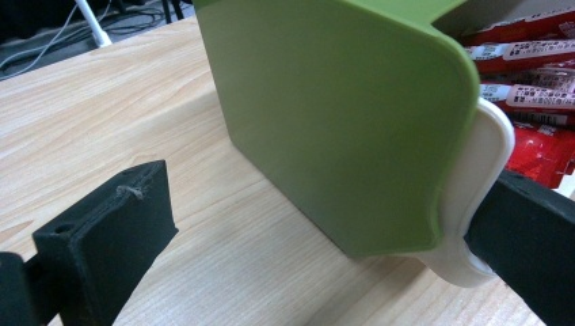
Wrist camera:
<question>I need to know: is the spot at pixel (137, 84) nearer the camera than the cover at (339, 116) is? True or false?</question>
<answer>False</answer>
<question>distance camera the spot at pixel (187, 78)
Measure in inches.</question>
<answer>10.9 in</answer>
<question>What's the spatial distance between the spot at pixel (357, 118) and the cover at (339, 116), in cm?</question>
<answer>0.8 cm</answer>
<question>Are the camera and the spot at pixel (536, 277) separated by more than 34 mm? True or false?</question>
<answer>True</answer>
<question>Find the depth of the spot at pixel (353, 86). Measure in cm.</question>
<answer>8.9 cm</answer>
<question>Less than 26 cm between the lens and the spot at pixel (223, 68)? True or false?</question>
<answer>True</answer>
